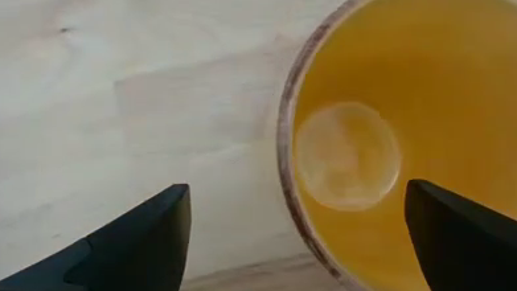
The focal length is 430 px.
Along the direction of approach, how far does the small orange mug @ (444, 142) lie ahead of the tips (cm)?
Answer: About 5.9 centimeters
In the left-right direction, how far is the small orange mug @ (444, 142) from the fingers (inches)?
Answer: Right: 2.5 inches
